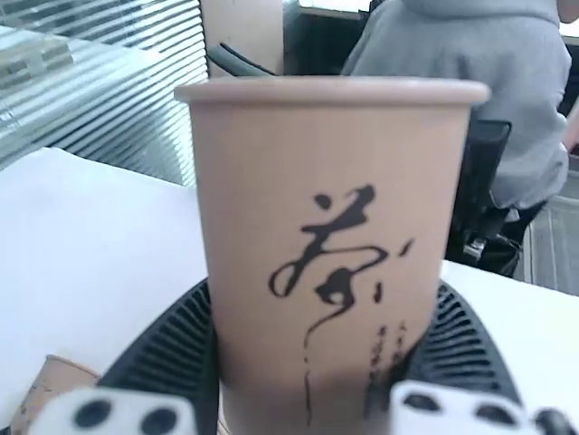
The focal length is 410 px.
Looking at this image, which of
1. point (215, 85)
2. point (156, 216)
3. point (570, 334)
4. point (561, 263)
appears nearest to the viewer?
point (215, 85)

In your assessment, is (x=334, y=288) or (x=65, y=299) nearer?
(x=334, y=288)

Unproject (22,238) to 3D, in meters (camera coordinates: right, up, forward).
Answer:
(-0.384, -0.040, 0.604)

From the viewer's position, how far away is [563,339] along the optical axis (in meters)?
0.470

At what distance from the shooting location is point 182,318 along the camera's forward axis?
0.333 feet

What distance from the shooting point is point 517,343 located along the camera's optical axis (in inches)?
18.40

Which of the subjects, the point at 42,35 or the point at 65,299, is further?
the point at 42,35

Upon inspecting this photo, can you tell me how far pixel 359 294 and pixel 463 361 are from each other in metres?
0.027

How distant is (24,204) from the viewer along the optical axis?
0.661m

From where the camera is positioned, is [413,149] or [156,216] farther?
[156,216]

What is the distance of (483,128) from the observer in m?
0.487

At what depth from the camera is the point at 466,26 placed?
668 millimetres

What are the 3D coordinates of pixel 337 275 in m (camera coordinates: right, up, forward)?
(0.011, -0.013, 0.081)

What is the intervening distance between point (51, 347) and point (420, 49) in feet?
2.332

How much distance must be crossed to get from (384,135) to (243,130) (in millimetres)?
24

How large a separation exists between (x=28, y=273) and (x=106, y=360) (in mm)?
193

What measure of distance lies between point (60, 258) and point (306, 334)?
1.914 ft

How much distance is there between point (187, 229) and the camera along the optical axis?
61.4 centimetres

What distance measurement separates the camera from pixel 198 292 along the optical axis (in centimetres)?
11.2

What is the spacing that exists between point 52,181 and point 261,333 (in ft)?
2.405

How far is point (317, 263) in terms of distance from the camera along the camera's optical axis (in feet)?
0.262

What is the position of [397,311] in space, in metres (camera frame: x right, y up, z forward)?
(0.024, -0.021, 0.088)

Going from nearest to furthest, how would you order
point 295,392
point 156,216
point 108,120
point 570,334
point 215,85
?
point 215,85 → point 295,392 → point 570,334 → point 156,216 → point 108,120
